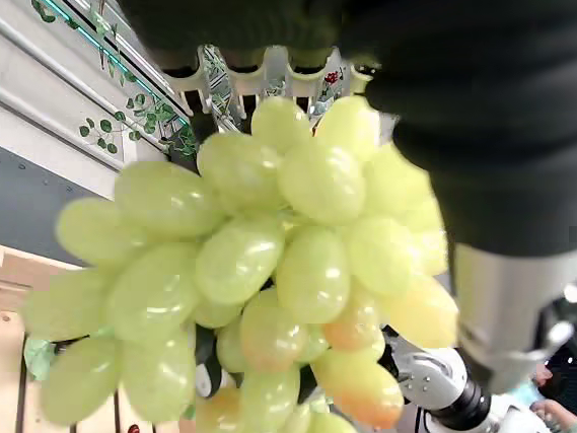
[request] From the camera's point of view, is the point at (139, 366) or the point at (534, 300) farther away?
[reply] point at (139, 366)
[request] What's the depth of the point at (120, 296) in this frame (centimetres)? Just the number.
[reply] 10.0
[request] Please compare the point at (502, 321) and the point at (327, 285) and say which is nearer to the camera.
[reply] point at (502, 321)
